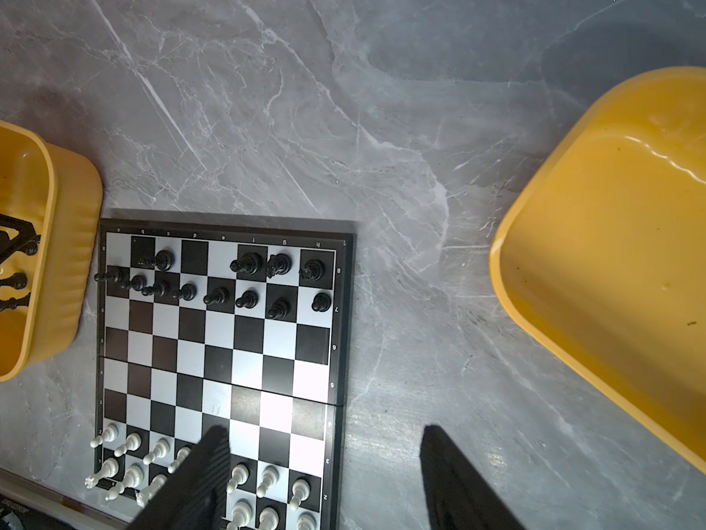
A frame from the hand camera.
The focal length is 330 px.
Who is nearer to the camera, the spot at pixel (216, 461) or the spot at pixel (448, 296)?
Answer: the spot at pixel (216, 461)
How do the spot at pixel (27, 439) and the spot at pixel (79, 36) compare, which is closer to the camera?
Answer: the spot at pixel (79, 36)
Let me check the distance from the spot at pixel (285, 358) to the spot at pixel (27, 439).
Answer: 393 millimetres
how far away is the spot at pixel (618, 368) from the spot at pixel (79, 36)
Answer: 606 millimetres
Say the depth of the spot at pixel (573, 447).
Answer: 278 millimetres
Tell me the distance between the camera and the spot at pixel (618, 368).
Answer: 265 millimetres
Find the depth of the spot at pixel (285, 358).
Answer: 301 millimetres
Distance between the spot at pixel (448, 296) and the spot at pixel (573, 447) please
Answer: 142 millimetres
